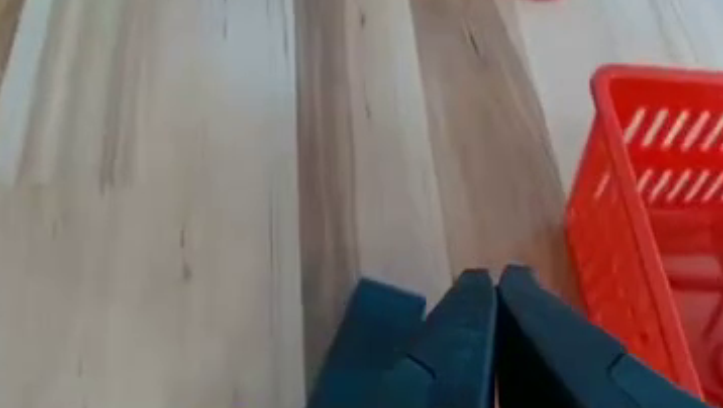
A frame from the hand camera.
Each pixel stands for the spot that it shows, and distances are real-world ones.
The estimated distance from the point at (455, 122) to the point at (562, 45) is 2.5 in.
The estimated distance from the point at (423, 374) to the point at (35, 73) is 7.5 in.
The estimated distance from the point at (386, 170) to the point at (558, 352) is 5.7 in.
